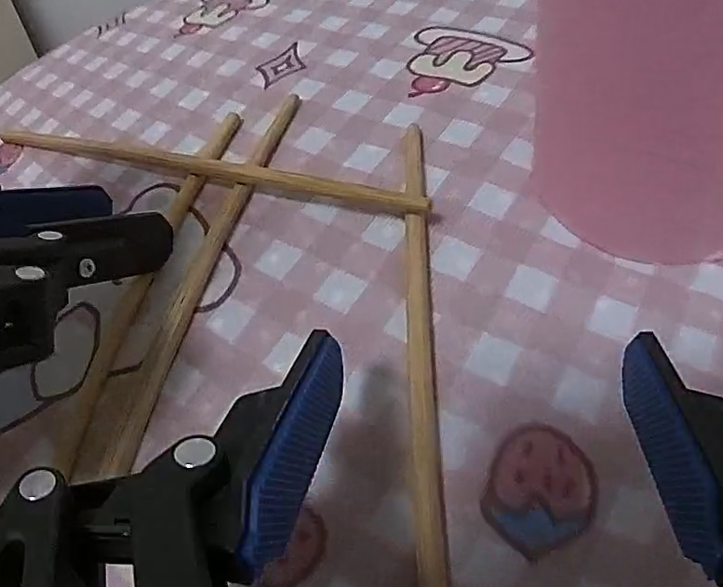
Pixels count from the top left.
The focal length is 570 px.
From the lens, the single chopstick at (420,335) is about 149 mm away.
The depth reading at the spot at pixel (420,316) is 152 mm.
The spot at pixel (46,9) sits 1239 mm from the camera.
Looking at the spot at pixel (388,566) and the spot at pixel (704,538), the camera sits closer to the spot at pixel (704,538).
